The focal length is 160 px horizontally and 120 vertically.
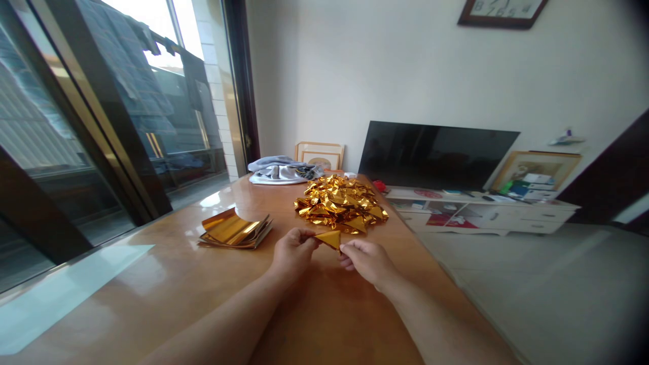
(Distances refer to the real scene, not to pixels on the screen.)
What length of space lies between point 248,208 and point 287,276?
1679 mm

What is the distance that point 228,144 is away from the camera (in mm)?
1398

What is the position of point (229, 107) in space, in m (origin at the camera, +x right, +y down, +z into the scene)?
(-0.714, -0.783, 1.192)

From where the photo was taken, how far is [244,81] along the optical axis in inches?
44.00

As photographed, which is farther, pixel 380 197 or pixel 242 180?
pixel 242 180

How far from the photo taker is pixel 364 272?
0.891 ft

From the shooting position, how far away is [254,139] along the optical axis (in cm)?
136.1

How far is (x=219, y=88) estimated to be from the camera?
3.733ft

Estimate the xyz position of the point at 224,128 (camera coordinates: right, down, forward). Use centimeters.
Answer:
(-84.1, -64.1, 134.0)

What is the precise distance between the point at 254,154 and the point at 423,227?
186.0 centimetres

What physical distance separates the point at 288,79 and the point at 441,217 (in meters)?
2.55

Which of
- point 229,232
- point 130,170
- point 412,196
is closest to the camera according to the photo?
point 229,232

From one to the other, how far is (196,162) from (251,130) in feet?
1.73

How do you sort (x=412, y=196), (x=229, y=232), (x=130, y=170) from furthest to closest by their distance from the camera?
1. (x=412, y=196)
2. (x=130, y=170)
3. (x=229, y=232)

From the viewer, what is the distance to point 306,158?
5.493 ft

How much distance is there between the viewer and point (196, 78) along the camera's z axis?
1.91 metres

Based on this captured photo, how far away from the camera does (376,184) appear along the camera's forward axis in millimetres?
1427

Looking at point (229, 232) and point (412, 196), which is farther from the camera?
point (412, 196)

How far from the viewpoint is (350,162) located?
1.59m

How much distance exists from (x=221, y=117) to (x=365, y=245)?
1.59 meters

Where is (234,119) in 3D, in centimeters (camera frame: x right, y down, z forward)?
(-69.8, -68.6, 123.1)

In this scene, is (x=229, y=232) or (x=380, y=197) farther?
(x=380, y=197)

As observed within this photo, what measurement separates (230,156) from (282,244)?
4.880 ft
